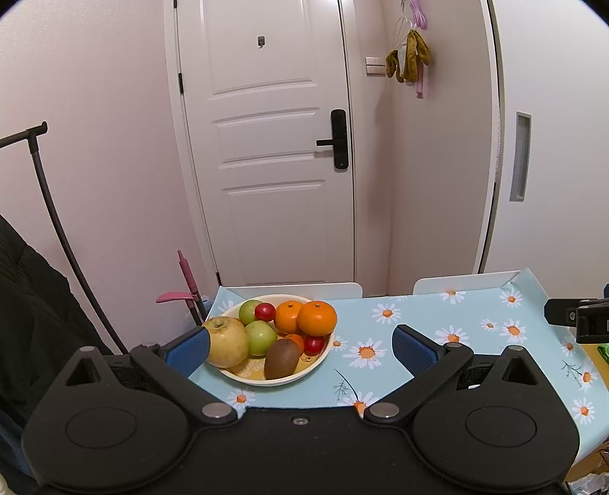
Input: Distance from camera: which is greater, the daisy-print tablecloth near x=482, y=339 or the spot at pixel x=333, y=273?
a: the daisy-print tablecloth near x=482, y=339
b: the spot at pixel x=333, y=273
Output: b
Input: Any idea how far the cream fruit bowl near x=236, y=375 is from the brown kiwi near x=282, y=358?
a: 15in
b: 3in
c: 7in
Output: b
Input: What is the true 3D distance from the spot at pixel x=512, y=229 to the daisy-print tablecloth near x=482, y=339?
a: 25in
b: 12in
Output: b
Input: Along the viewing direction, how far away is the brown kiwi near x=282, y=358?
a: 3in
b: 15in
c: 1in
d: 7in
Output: b
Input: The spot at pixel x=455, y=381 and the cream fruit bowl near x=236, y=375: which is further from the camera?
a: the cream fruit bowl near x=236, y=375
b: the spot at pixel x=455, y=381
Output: a
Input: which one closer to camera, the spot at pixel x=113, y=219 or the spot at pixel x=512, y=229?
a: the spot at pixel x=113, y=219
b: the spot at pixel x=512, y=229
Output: b
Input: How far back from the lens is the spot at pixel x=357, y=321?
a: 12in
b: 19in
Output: b
